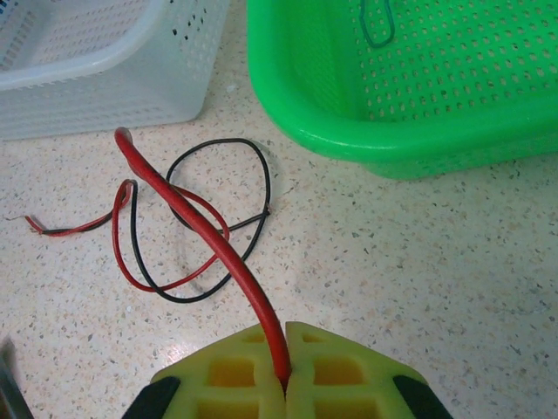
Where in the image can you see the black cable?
(267,175)

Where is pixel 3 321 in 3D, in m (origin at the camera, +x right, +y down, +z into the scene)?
(-0.228, 0.089, 0.278)

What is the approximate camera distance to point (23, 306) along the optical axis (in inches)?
10.89

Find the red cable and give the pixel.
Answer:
[201,228]

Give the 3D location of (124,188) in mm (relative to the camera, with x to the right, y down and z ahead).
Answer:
(-130, -20, 283)

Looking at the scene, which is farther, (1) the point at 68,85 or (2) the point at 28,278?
(2) the point at 28,278

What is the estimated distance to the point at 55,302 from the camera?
0.875ft

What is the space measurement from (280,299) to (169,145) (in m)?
0.166

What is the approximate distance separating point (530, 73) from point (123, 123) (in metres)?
0.298

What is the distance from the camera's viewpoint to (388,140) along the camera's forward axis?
0.118m

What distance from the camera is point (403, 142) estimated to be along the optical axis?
11.5cm

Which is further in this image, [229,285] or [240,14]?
[240,14]

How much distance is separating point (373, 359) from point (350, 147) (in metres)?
0.075

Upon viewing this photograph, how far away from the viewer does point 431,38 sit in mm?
237

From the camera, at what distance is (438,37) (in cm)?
23.6

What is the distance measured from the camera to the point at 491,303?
17.2 centimetres

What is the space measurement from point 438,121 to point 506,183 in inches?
4.21

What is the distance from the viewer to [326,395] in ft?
0.194

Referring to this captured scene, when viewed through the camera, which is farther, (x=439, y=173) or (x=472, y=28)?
(x=472, y=28)
